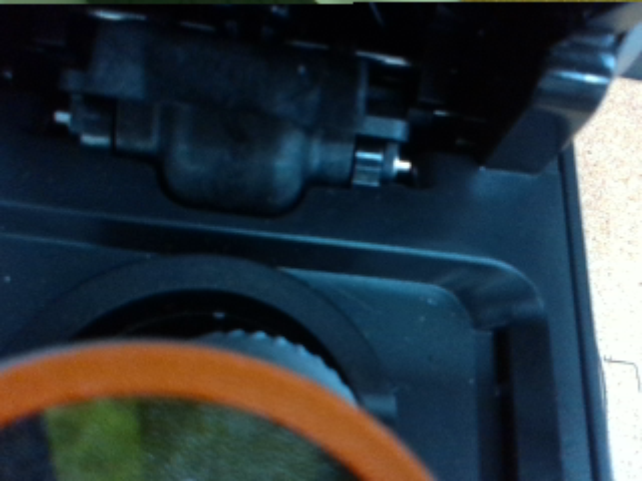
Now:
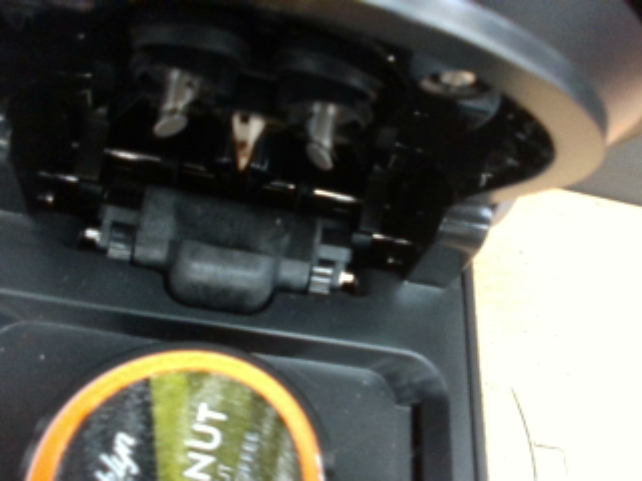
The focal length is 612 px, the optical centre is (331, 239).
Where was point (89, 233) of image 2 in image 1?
[59, 117]
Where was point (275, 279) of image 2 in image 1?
[306, 168]
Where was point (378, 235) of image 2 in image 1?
[441, 112]
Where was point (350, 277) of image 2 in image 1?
[406, 165]
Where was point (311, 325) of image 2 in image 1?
[358, 228]
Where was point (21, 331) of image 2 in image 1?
out of view
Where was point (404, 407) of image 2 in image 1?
[484, 333]
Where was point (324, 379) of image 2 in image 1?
[376, 299]
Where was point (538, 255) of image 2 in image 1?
[611, 155]
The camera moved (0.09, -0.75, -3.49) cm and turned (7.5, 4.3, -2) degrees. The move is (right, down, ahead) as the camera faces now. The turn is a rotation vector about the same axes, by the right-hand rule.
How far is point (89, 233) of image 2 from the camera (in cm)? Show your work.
Match in image 1: (59, 117)
Lens distortion: small
Corrected for the turn = (59, 117) rotated by (-7.5, -4.3, 2) degrees = (11, 185)
Parallax in x = 11 − 89 = -78 px
Pixels from centre = 11 − 331 = -320 px
Depth = (focal length × move right − pixels from centre × move ahead) ÷ parallax = (612 × 0.09 − (-320) × (-3.49)) ÷ (-78) = (55.08 − 1116.8) ÷ (-78) = -1061.72 ÷ (-78) = 13.6 cm
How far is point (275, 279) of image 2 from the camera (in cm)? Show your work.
Match in image 1: (306, 168)
Lens distortion: small
Corrected for the turn = (306, 168) rotated by (-7.5, -4.3, 2) degrees = (261, 247)
Parallax in y = 247 − 279 = -32 px
Pixels from centre = 247 − 239 = 8 px
Depth = (focal length × move down − pixels from centre × move ahead) ÷ parallax = (612 × (-0.75) − 8 × (-3.49)) ÷ (-32) = (-459 − (-27.92)) ÷ (-32) = -431.08 ÷ (-32) = 13.5 cm
